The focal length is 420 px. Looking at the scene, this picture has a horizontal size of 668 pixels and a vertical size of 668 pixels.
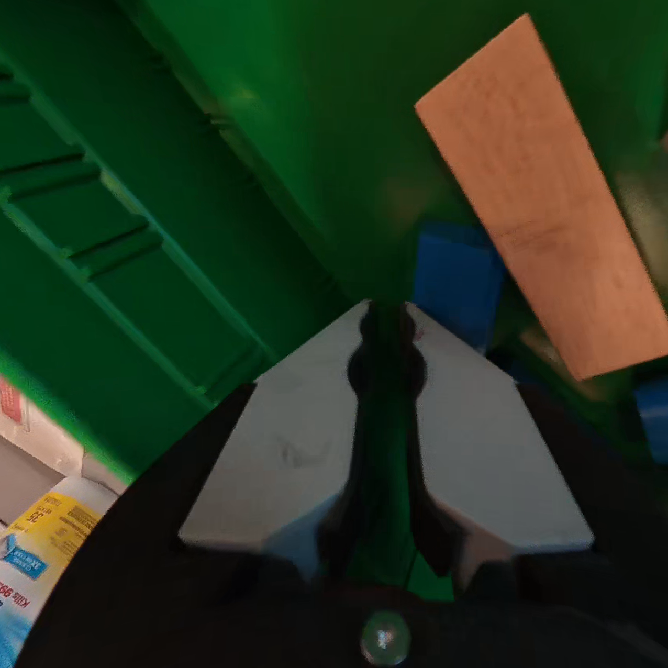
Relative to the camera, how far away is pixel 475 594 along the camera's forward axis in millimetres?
54

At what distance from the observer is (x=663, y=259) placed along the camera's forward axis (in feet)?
0.387

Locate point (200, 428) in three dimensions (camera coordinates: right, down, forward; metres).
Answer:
(-0.025, 0.019, 0.088)

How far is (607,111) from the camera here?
107mm

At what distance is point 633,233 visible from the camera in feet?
0.388

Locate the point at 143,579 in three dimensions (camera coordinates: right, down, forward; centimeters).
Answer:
(-2.6, 3.5, 6.2)

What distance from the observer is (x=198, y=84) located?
15.8 cm

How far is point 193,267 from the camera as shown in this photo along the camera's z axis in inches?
5.41

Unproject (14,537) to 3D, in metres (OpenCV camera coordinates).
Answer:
(-0.245, 0.162, 0.368)

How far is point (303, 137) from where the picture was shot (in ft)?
0.496

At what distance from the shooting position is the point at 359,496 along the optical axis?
77 millimetres

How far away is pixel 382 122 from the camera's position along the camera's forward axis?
137 mm
